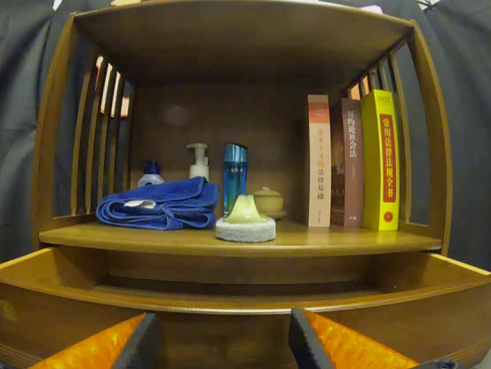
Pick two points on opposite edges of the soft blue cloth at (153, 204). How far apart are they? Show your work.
Real size ≈ 22.2 cm
Edge pixels: (96, 208), (216, 201)
Apparent size = √((216 − 96)² + (208 − 201)²) = 120 px
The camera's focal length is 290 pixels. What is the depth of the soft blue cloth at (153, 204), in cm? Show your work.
Depth = focal length × real size ÷ apparent size = 290 × 22.2 ÷ 120 = 53.6 cm
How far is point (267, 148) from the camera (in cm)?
75.6
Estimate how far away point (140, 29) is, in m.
0.46
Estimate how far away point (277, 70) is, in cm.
65.8
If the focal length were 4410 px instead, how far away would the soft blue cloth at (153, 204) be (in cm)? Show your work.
Depth = focal length × real size ÷ apparent size = 4410 × 22.2 ÷ 120 = 815.9 cm
